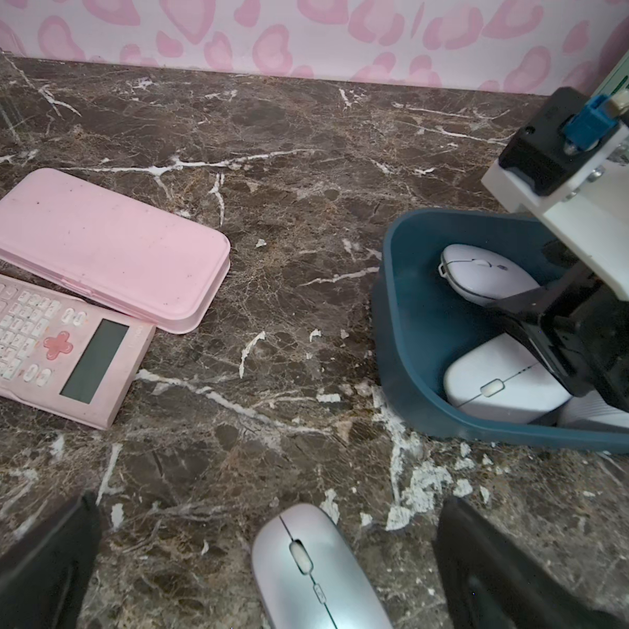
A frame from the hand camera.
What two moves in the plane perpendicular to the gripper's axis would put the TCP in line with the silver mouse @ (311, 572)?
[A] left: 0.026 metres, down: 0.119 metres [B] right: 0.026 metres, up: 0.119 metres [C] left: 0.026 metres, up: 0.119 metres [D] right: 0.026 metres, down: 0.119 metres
D

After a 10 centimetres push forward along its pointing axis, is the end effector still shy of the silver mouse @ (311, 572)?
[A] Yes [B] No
B

